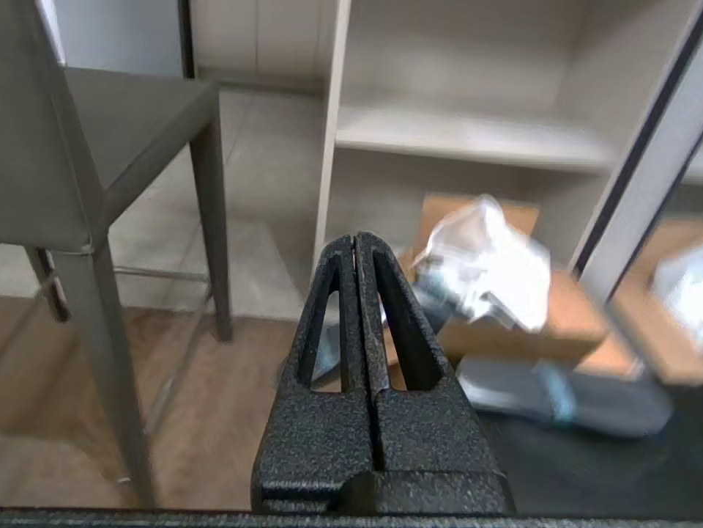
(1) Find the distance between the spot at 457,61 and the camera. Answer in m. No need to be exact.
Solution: ~1.13 metres
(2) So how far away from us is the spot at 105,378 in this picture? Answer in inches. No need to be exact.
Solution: ~19 inches
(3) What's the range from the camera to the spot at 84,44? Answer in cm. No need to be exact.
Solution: ~228 centimetres
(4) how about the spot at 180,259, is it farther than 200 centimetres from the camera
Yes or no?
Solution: No
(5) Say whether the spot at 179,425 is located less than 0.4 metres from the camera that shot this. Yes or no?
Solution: No
